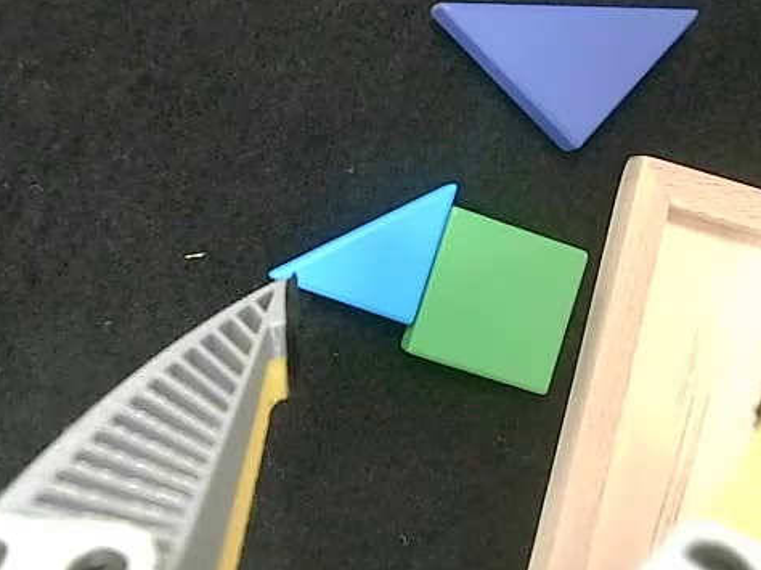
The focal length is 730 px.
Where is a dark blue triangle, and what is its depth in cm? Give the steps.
Location: (569, 65)
Opposite edges: (560, 148), (564, 5)
Size in the image = sqrt((564 - 560)**2 + (148 - 5)**2) = 143 px
Real size ~ 3.3 cm
Depth = focal length * real size / size in the image = 730 * 3.3 / 143 = 16.8 cm
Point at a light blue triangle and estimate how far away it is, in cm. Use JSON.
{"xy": [378, 262], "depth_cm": 16.1}
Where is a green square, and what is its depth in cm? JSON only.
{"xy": [496, 297], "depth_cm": 16.5}
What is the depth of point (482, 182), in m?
0.174
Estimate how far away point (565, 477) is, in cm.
17.2
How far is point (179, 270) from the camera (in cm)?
16.4
